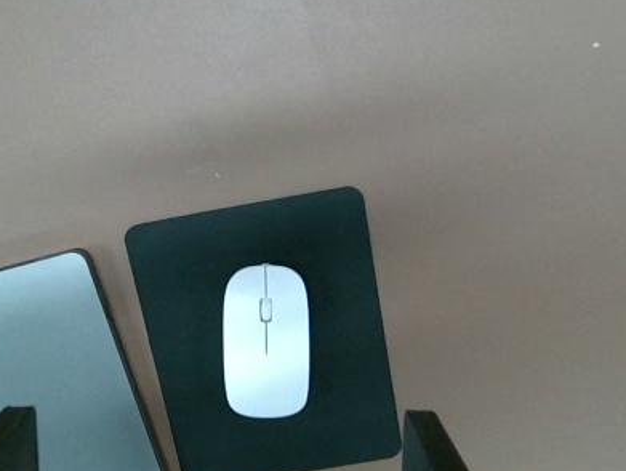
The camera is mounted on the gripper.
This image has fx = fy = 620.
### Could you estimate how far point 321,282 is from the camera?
Around 43.0 cm.

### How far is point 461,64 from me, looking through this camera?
Close to 39.8 cm.

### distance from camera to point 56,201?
Roughly 39.9 cm from the viewpoint.

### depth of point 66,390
42.5 cm.

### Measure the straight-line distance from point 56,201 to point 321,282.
I get 18.6 cm.

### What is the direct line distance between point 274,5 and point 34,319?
Somewhere around 26.1 cm.

